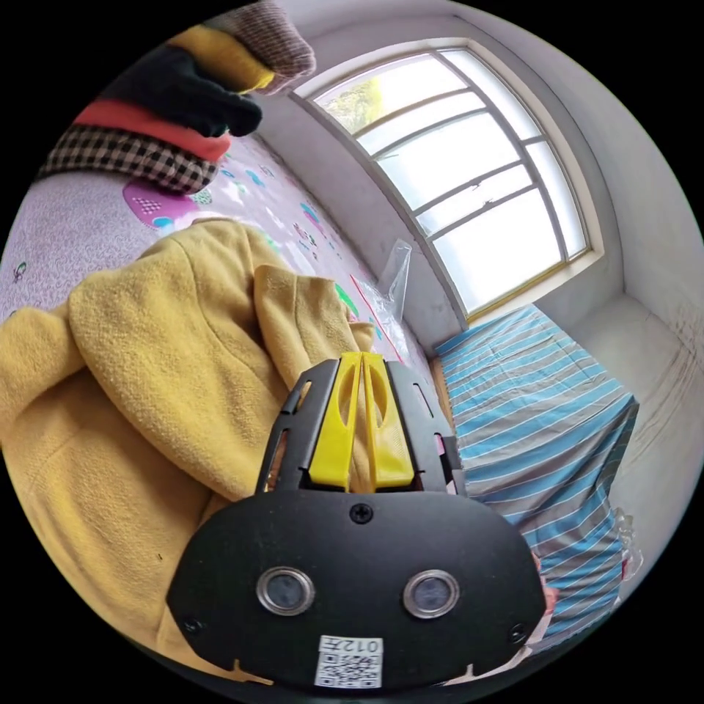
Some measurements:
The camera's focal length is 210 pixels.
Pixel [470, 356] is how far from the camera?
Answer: Maybe 139.4 cm.
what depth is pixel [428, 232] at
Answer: Approximately 141.7 cm.
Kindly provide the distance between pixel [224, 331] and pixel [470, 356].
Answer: ~157.4 cm
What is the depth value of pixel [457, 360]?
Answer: Looks like 148.1 cm.
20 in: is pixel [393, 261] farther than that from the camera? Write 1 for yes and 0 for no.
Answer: 1
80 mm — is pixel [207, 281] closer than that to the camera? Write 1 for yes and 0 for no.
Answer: 0
